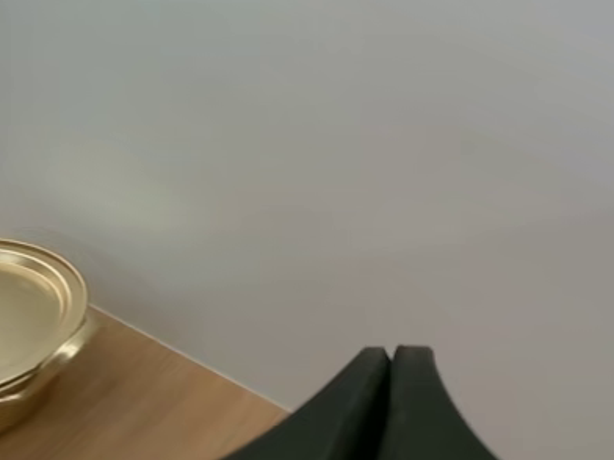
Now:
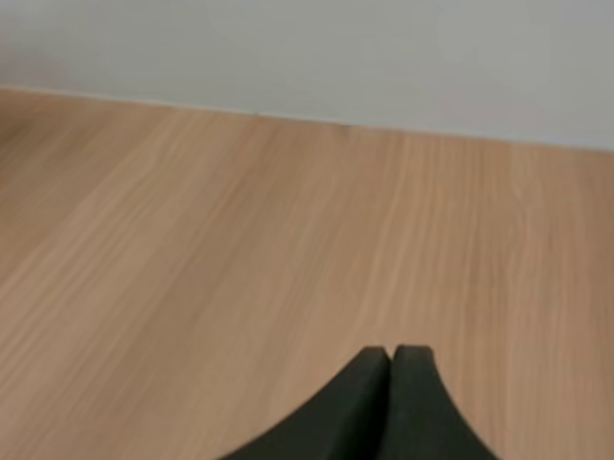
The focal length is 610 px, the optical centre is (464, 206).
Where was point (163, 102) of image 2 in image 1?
[240, 378]
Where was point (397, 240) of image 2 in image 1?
out of view
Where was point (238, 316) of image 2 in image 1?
out of view
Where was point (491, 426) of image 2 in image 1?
out of view
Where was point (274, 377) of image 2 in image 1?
out of view
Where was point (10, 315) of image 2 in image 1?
out of view
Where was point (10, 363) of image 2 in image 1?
out of view
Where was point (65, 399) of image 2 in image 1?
out of view
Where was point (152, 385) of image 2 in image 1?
out of view
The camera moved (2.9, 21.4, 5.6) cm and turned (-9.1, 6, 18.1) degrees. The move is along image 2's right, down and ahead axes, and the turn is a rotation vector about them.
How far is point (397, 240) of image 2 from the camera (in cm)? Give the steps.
Match in image 1: out of view, so can't triangulate
Depth ≈ 36.8 cm
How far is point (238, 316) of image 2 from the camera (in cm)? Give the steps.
Match in image 1: out of view, so can't triangulate
Depth ≈ 31.0 cm
